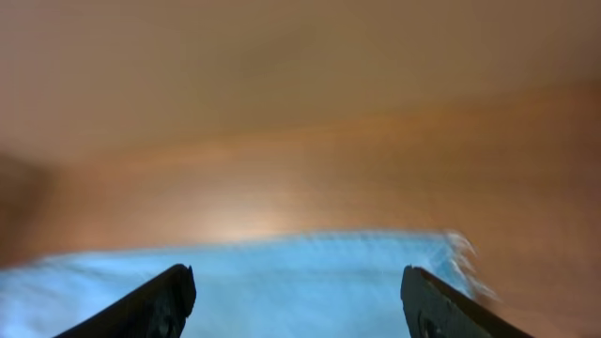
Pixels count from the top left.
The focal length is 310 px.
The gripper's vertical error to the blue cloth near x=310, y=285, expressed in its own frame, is 23 centimeters down.
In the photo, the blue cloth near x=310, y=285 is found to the right of the gripper.
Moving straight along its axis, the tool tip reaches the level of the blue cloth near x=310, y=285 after 22 centimeters.
